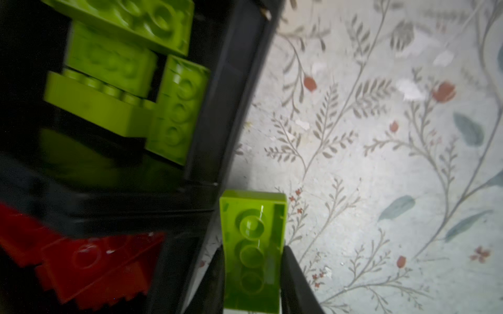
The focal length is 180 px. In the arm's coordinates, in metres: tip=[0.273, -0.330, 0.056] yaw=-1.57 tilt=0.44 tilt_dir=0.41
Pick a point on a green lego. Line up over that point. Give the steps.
Green lego: pixel (252, 217)
Where the gripper would land: (251, 256)
Gap right in the picture: about 0.002 m
Gap up in the picture: about 0.023 m
Picture right, in the arm's axes = (cos(yaw), sin(yaw)) = (cos(-1.57), sin(-1.57)) = (0.001, -1.000)
Picture up, in the arm's axes = (-sin(yaw), cos(yaw)) = (1.000, 0.001)
Move = gap right * picture right + gap up * picture up = 0.002 * (0.001, -1.000) + 0.023 * (1.000, 0.001) = (0.023, -0.002) m
Target = tip + move = (0.273, -0.330) + (0.023, -0.002) = (0.296, -0.332) m
Distance to move = sqrt(0.023^2 + (-0.002)^2) = 0.023 m
Lined up before the move (within 0.02 m)? 0.023 >= 0.02, so no
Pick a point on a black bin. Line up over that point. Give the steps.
Black bin: pixel (228, 95)
Where the gripper would land: (251, 256)
Gap right in the picture: about -0.012 m
Gap up in the picture: about 0.080 m
Picture right, in the arm's axes = (cos(yaw), sin(yaw)) = (cos(-1.57), sin(-1.57)) = (0.001, -1.000)
Picture up, in the arm's axes = (-sin(yaw), cos(yaw)) = (1.000, 0.001)
Move = gap right * picture right + gap up * picture up = -0.012 * (0.001, -1.000) + 0.080 * (1.000, 0.001) = (0.080, 0.012) m
Target = tip + move = (0.273, -0.330) + (0.080, 0.012) = (0.353, -0.318) m
Distance to move = sqrt(0.080^2 + 0.012^2) = 0.081 m
Lined up before the move (within 0.02 m)? 0.081 >= 0.02, so no
